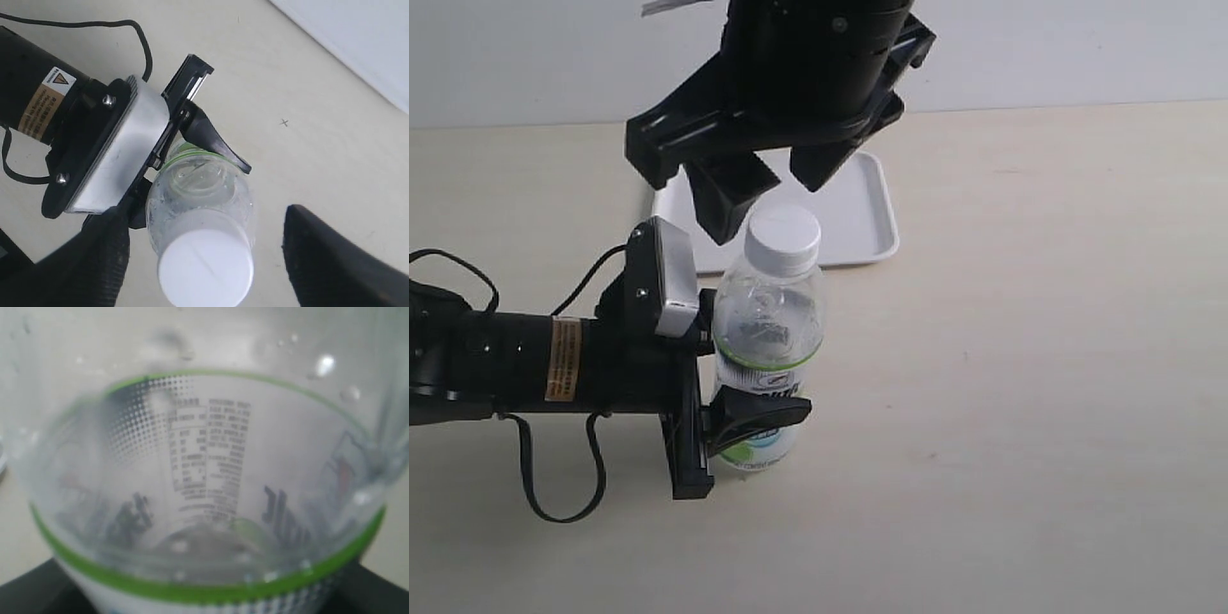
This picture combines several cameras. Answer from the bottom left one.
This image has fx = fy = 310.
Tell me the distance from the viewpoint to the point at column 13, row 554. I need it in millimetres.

Maybe 222 mm.

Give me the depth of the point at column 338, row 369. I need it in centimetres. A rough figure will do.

35 cm from the camera.

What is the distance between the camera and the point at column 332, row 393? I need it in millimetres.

327 mm.

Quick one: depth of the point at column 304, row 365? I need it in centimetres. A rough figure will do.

Depth: 36 cm.

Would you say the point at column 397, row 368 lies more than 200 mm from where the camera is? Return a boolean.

True

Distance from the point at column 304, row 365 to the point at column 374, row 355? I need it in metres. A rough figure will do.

Roughly 0.08 m.

